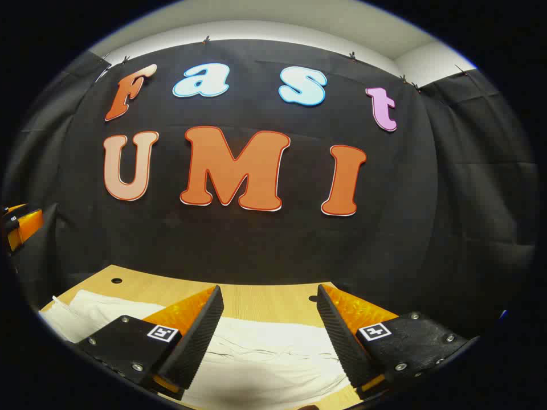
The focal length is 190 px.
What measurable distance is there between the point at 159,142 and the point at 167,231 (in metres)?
0.392

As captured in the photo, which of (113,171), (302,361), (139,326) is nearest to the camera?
(139,326)

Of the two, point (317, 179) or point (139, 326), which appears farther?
point (317, 179)

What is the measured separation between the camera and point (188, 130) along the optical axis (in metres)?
0.564

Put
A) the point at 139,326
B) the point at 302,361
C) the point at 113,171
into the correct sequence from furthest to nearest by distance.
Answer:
the point at 113,171
the point at 302,361
the point at 139,326

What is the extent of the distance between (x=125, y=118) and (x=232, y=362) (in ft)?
3.329

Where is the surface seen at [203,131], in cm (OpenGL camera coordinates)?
(-23.4, 29.7, -57.5)

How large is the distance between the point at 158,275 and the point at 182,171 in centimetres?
53.9

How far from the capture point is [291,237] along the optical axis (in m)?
0.700

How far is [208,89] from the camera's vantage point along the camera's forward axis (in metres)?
0.536

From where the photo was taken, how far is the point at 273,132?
60.4 centimetres

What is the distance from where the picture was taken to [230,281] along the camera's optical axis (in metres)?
0.727

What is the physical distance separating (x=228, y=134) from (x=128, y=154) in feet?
1.347

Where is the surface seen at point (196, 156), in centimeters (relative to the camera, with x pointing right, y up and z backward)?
(-26.1, 19.8, -59.2)

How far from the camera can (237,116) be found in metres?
0.577

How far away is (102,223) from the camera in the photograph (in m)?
0.583

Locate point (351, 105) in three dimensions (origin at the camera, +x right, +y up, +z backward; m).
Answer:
(0.310, 0.450, -0.596)

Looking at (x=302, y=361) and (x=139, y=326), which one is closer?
(x=139, y=326)

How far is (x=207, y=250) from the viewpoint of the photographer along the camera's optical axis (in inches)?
26.87

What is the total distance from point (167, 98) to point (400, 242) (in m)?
1.224

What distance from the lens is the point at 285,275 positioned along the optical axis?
2.434 ft

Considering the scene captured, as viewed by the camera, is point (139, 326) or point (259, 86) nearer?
point (139, 326)

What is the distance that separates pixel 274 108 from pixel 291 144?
0.162 m
